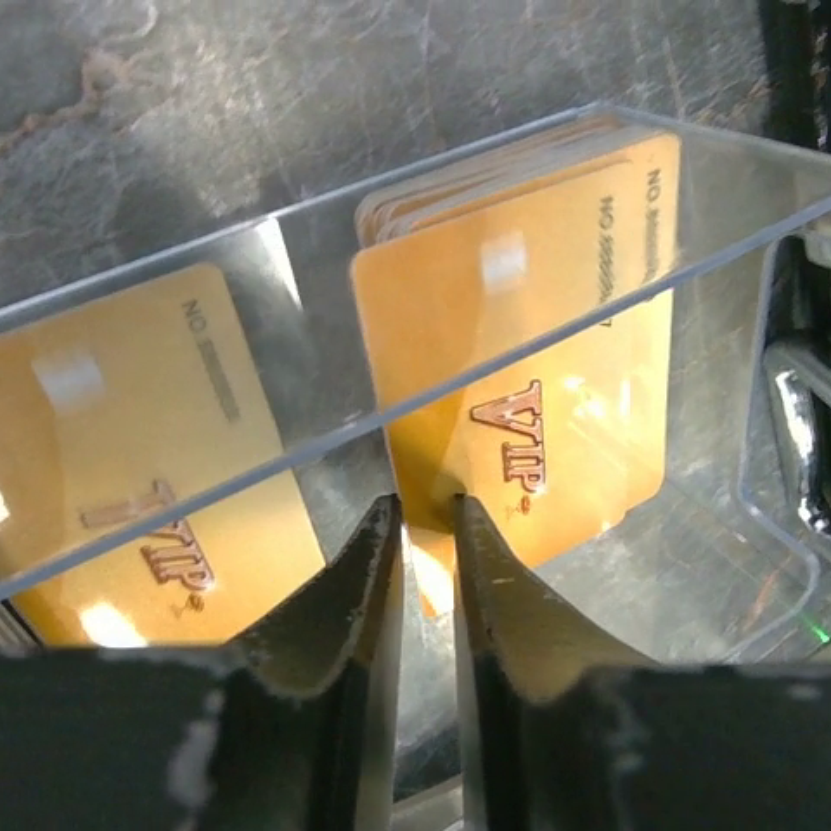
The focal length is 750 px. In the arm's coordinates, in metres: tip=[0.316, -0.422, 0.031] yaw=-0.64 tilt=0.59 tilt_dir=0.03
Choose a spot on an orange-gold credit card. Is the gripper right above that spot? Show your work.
Orange-gold credit card: pixel (66, 425)
Where the gripper would land: (387, 464)
Offset right in the image ~ -0.059 m
Offset up in the image ~ 0.029 m
Image right, in the arm's axes = (cos(yaw), sin(yaw)) = (cos(-0.64), sin(-0.64)) = (0.802, -0.597)
Image up, in the arm's axes = (-sin(yaw), cos(yaw)) = (0.597, 0.802)
Move = offset right * image right + offset up * image up = -0.059 * (0.802, -0.597) + 0.029 * (0.597, 0.802) = (-0.030, 0.058) m
Target = tip + move = (0.316, -0.422) + (-0.030, 0.058) = (0.286, -0.364) m
Length of the move = sqrt((-0.030)**2 + 0.058**2) = 0.065 m
Lined up (within 0.02 m)? 0.065 >= 0.02, so no
